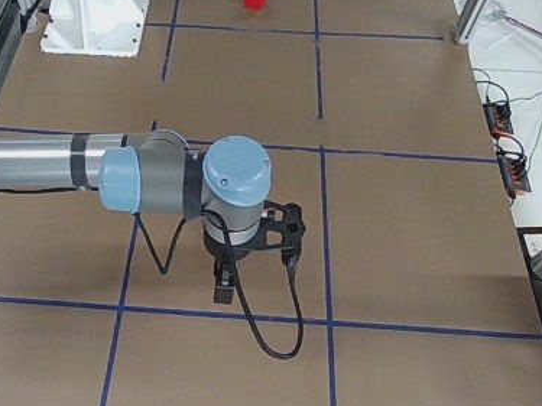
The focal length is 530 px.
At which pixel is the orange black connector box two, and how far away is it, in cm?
(512, 163), 129.5 cm
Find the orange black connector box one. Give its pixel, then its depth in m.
(497, 113), 1.385 m
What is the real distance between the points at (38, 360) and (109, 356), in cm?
12.7
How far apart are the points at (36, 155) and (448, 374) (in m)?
0.799
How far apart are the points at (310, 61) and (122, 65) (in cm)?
49.3
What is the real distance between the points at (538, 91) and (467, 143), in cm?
41.7
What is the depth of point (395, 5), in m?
1.540
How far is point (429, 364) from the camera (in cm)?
96.8
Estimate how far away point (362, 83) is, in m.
1.363
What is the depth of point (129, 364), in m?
0.965
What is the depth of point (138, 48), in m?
1.422
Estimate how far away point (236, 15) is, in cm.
150.6
